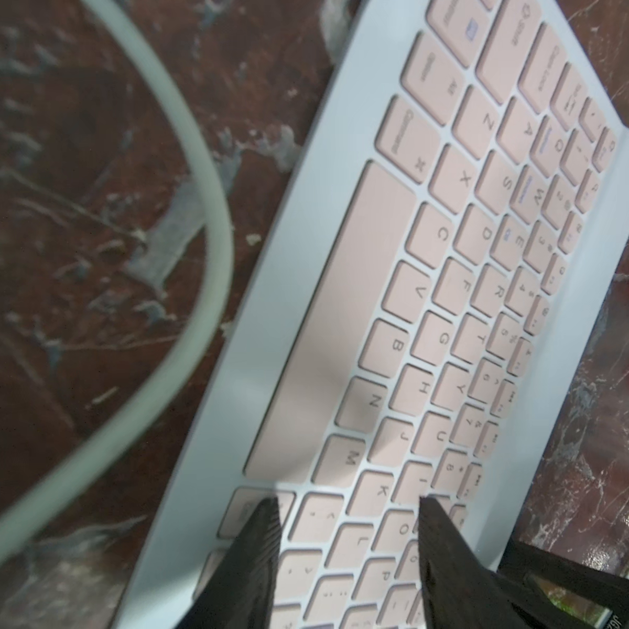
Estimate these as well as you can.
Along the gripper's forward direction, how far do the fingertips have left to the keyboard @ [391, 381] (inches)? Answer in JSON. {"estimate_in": 1.0}
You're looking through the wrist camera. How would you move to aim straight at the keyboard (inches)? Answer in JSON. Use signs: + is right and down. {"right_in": 0.5, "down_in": -0.9}
